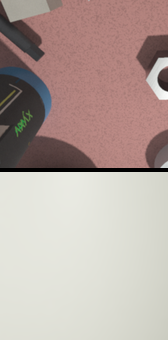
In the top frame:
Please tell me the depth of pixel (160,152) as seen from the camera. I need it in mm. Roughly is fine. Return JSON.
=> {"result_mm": 213}
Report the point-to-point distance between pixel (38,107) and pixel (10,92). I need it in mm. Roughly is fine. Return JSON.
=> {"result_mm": 24}
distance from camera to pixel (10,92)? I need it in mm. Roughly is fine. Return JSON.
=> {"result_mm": 178}
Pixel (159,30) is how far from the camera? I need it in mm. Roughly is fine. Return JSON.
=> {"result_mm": 172}
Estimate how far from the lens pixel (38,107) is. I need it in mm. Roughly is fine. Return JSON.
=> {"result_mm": 191}
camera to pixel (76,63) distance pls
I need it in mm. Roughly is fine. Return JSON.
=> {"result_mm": 197}
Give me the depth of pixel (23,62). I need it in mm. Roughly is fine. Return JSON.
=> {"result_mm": 205}
